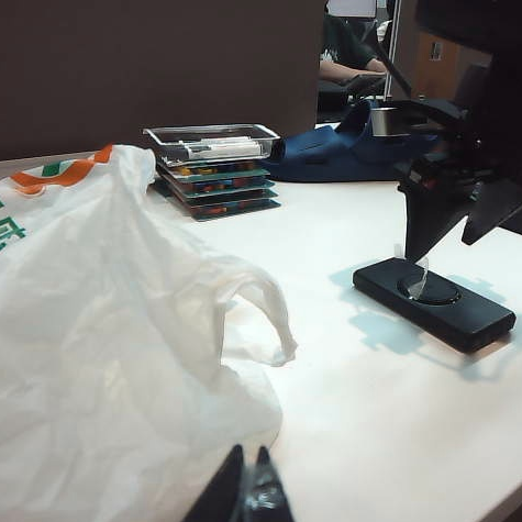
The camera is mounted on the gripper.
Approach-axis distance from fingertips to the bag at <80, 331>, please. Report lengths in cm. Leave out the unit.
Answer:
13.6
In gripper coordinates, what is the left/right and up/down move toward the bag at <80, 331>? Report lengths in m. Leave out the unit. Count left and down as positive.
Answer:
[0.100, 0.070]
